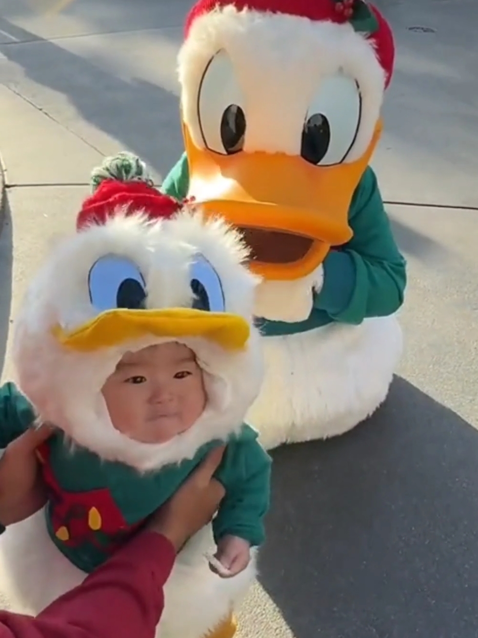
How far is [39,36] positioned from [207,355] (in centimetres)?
333

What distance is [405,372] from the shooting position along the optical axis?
171cm

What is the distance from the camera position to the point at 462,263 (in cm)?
208

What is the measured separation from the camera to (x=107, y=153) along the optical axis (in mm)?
2641

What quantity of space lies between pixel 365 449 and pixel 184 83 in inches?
26.0

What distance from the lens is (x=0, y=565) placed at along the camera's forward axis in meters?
1.03

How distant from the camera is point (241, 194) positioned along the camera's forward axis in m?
1.19

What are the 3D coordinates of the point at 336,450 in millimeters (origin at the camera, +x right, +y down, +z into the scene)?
(163, 219, 1503)

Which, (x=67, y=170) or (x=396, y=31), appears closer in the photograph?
(x=67, y=170)

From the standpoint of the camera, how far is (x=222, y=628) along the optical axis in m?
1.12

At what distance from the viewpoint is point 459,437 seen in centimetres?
154

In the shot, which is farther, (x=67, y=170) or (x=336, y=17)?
(x=67, y=170)

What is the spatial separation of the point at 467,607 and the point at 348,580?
165 millimetres

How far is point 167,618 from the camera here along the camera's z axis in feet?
3.34

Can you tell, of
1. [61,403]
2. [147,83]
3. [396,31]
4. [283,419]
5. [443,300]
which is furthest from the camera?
[396,31]

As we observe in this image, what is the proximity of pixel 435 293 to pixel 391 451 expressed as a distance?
552mm

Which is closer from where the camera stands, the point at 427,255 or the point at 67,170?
the point at 427,255

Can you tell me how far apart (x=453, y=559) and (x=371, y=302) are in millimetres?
398

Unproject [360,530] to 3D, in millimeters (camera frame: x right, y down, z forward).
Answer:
(183, 317, 1353)

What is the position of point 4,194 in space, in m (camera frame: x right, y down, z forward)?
(-0.62, -0.33, 2.37)

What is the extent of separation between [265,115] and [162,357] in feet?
1.63

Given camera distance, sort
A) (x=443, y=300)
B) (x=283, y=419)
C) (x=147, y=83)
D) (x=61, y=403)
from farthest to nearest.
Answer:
(x=147, y=83) > (x=443, y=300) > (x=283, y=419) > (x=61, y=403)

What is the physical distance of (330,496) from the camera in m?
1.42
